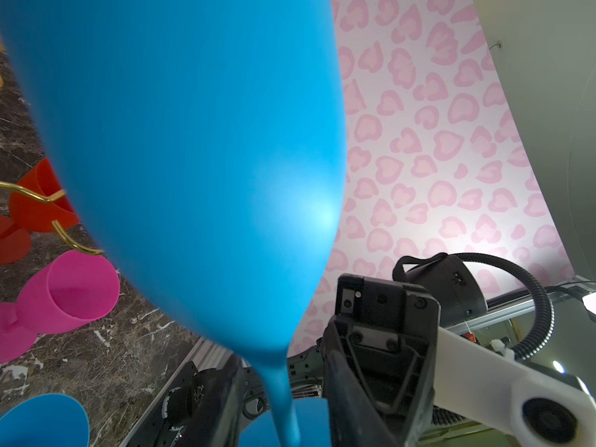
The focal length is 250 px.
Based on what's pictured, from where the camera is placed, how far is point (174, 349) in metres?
0.570

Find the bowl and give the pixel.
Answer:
(187, 155)

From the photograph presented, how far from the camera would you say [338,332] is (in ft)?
0.586

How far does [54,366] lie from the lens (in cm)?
35.7

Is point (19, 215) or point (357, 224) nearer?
point (19, 215)

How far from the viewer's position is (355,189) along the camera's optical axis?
0.715 metres

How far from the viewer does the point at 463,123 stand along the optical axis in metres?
0.663

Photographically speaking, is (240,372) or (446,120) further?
(446,120)

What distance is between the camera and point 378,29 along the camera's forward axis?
63.6 centimetres

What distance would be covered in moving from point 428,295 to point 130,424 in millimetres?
539

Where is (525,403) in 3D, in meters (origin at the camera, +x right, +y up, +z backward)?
(0.127, -0.094, -0.149)

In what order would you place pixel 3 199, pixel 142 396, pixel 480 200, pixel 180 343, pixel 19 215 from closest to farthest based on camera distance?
1. pixel 19 215
2. pixel 3 199
3. pixel 142 396
4. pixel 180 343
5. pixel 480 200

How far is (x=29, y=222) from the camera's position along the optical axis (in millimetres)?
309

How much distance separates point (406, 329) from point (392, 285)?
0.028 meters

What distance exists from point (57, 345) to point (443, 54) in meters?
0.962

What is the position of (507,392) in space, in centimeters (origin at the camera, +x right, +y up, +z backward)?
(12.4, -9.4, -15.7)

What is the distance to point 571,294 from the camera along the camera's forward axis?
26.39 inches

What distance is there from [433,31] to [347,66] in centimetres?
20.9
